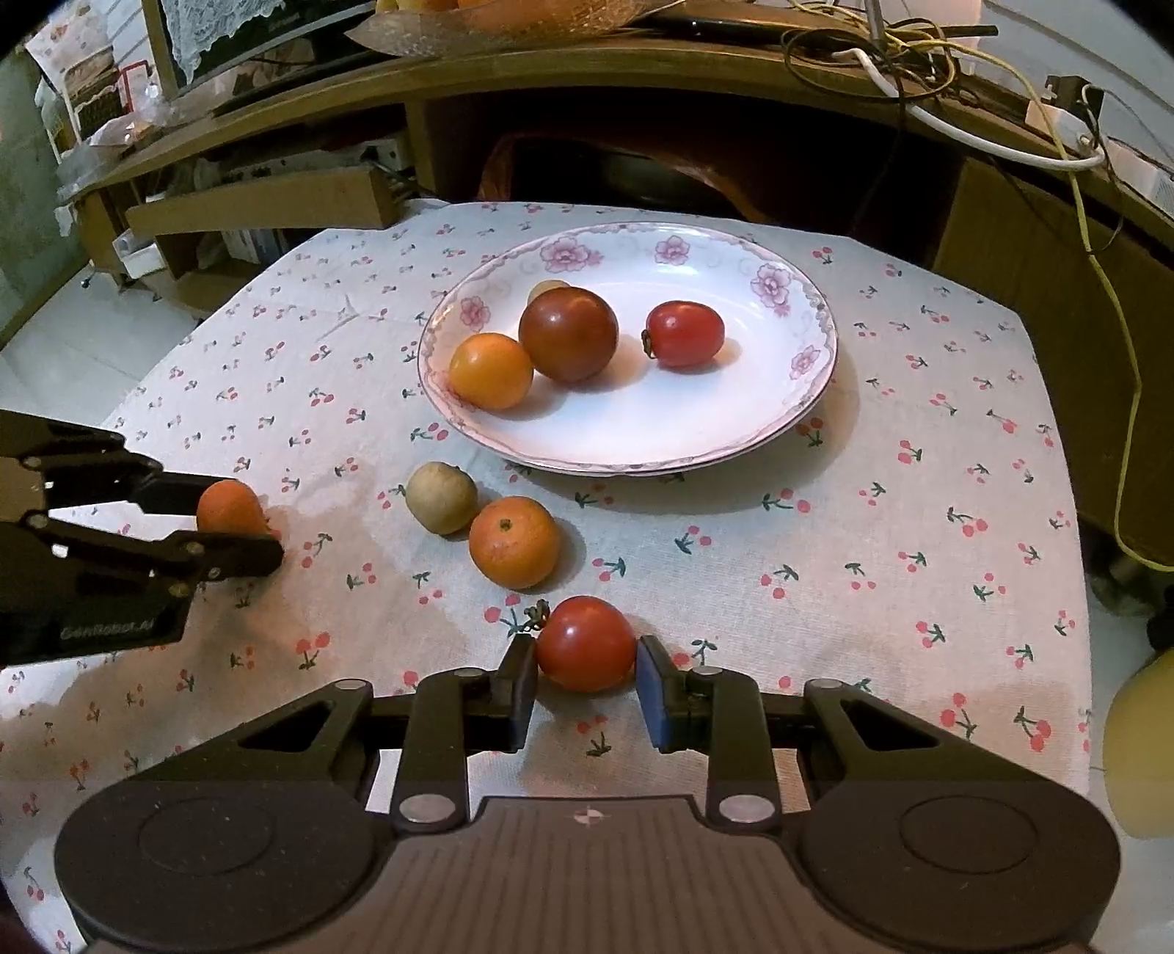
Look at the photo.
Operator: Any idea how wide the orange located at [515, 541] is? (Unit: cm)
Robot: approx. 3.2 cm
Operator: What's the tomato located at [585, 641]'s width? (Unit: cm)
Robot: approx. 2.6 cm
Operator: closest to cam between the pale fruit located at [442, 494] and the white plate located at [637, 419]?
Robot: the pale fruit
